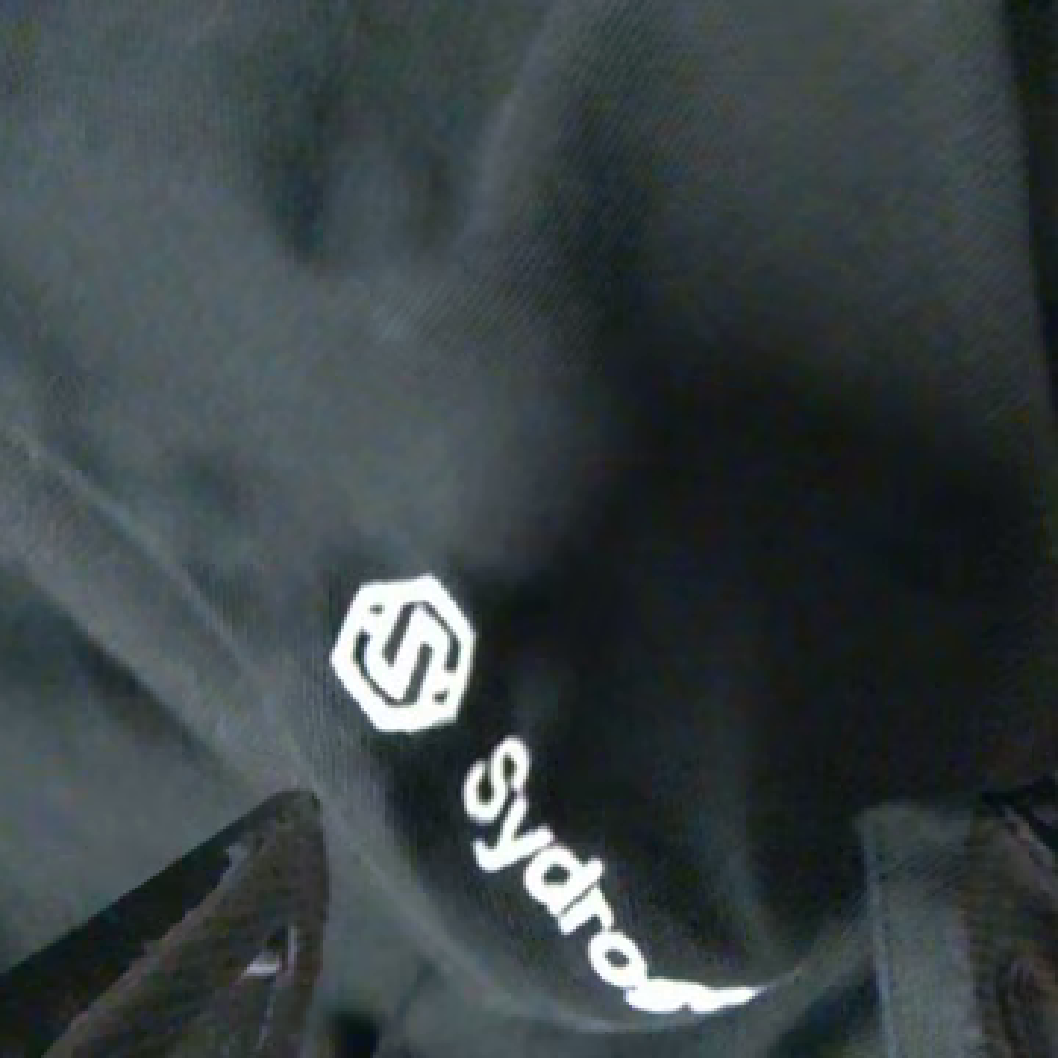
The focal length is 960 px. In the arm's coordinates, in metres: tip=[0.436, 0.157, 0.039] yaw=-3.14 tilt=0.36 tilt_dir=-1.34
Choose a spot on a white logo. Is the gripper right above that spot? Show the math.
White logo: pixel (506, 780)
Going straight down, the gripper lands at: (662, 773)
Gap right in the image ≈ -0.021 m
Gap up in the image ≈ -0.002 m
Image right, in the arm's axes = (cos(yaw), sin(yaw)) = (cos(-3.14), sin(-3.14)) = (-1.000, -0.002)
Image up, in the arm's axes = (-sin(yaw), cos(yaw)) = (0.002, -1.000)
Move = gap right · image right + gap up · image up = -0.021 · (-1.000, -0.002) + (-0.002) · (0.002, -1.000) = (0.021, 0.002) m
New position = tip + move = (0.436, 0.157) + (0.021, 0.002) = (0.457, 0.159) m
Length of the move = √(0.021² + 0.002²) = 0.021 m
Lined up (within 0.02 m)? 0.021 ≥ 0.02, so no
